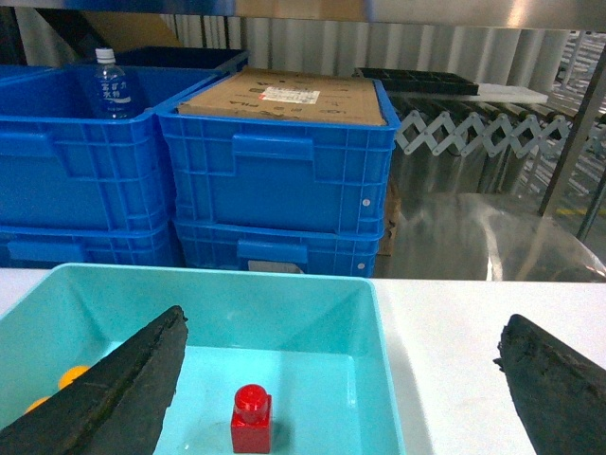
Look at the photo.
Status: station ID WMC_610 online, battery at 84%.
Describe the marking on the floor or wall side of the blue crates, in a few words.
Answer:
Raised ribs and rectangular panels
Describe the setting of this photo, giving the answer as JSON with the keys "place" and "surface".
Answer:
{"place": "indoor work area with stacked storage crates", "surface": "white tabletop"}
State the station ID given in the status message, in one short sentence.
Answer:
The station ID is WMC_610.
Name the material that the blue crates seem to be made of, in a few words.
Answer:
Hard molded plastic
How far ahead of your fingertips is the red block seen at (251,422), counting only the way the gripper faces, in m? Tell me briefly.
Answer:
0.106 m in the pointing direction.
Should the end effector go left or right so it's aligned with the red block seen at (251,422)? Tell me briefly.
Answer:
Left.
